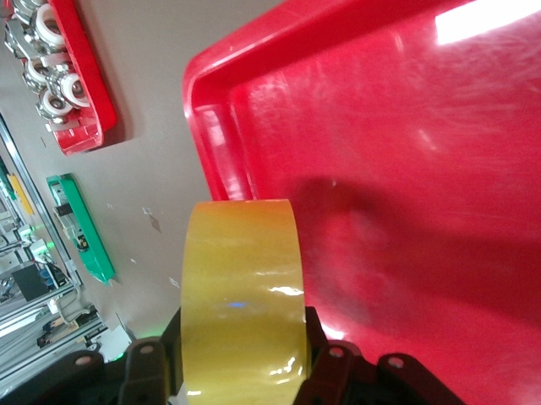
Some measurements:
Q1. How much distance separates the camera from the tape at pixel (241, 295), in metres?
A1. Close to 0.123m.

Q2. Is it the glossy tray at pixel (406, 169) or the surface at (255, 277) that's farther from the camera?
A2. The farther one is the glossy tray at pixel (406, 169).

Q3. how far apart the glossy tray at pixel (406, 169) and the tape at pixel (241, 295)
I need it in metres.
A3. Straight line: 0.110m.

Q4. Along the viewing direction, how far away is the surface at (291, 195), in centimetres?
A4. It's roughly 24.8cm from the lens.

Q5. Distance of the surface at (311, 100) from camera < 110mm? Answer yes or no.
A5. no

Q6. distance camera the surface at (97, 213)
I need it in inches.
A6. 30.8in.

